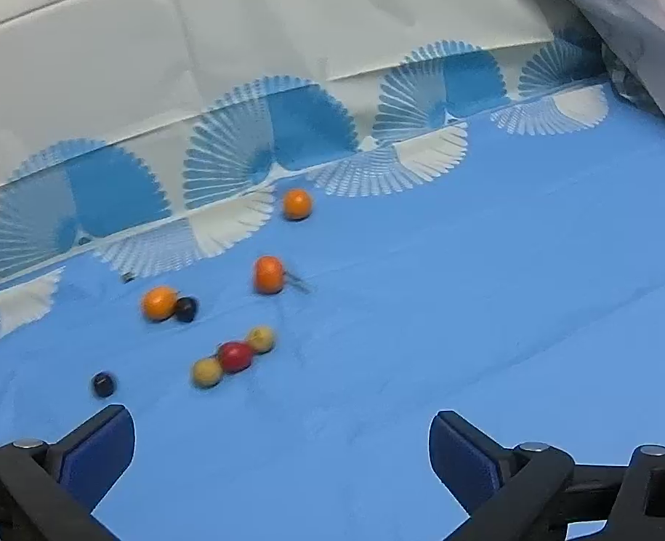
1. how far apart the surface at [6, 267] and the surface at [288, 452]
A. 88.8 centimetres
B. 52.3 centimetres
B
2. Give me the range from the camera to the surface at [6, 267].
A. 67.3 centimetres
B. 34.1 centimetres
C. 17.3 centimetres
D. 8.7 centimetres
A
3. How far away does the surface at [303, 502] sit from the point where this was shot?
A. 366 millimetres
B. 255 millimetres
A
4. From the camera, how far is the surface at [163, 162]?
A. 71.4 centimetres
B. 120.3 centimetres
A
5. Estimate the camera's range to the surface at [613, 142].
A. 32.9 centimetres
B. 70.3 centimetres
B
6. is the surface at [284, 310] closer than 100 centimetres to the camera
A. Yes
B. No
A
